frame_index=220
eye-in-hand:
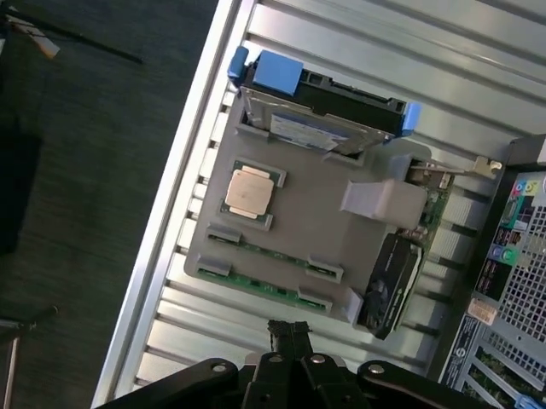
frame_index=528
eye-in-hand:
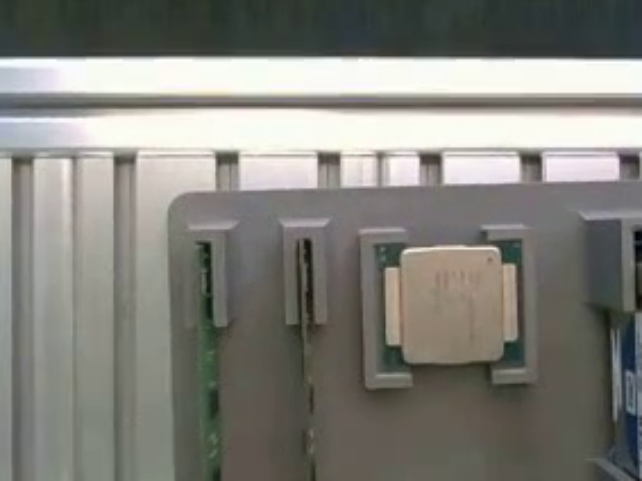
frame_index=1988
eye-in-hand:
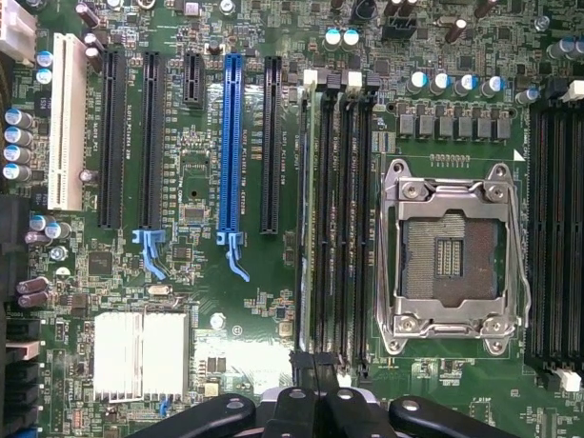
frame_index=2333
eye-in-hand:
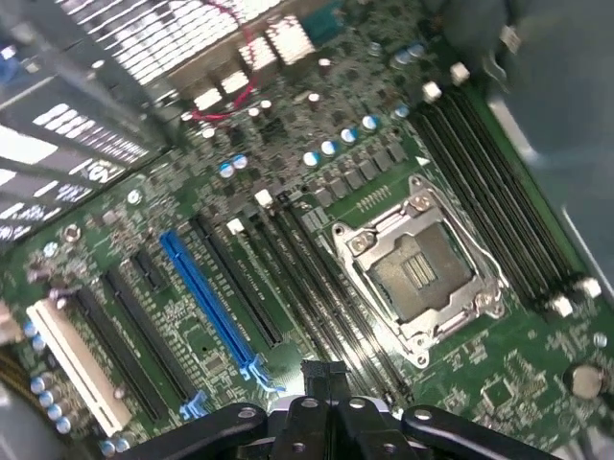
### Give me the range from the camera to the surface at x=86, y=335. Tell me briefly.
Maybe 22.5 centimeters.

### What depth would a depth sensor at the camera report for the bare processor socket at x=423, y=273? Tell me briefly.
Close to 23.0 centimeters.

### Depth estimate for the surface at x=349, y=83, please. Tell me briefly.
Estimated at 23.1 centimeters.

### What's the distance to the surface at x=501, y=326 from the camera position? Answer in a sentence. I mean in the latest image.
It's roughly 23.4 centimeters from the lens.

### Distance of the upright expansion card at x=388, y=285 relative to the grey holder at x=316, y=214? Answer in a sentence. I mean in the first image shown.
My estimate is 10.3 centimeters.

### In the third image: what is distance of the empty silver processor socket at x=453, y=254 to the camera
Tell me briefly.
About 19.7 centimeters from the camera.

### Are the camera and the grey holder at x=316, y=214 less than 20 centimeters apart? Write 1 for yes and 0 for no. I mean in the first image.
0

